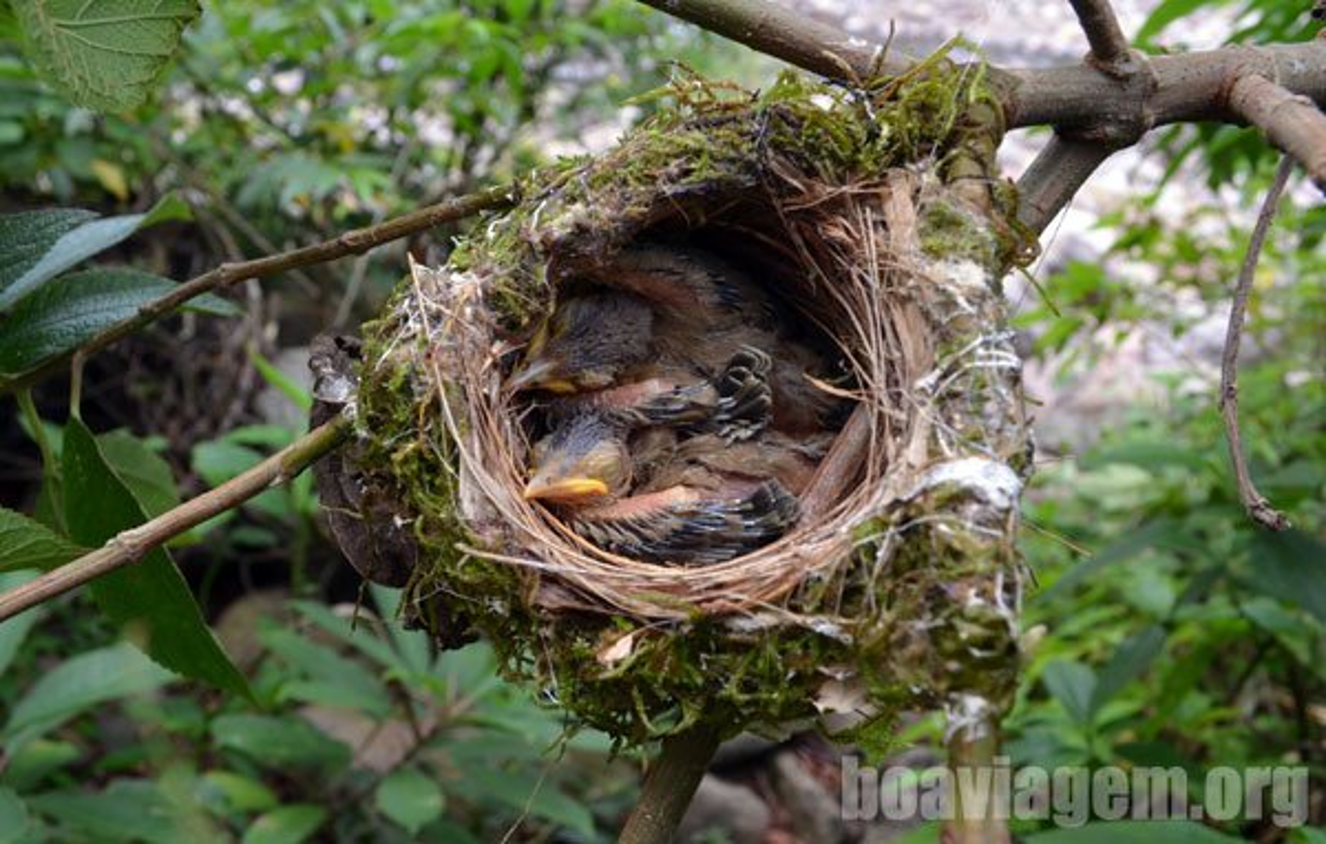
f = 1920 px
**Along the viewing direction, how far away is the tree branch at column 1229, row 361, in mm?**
Around 446 millimetres.

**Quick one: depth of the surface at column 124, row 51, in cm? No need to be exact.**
Around 44 centimetres.

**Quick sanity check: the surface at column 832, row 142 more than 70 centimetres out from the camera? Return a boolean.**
False

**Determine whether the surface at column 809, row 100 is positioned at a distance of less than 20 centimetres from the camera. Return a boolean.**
False

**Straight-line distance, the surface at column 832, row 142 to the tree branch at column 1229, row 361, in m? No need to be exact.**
Around 0.12 metres.

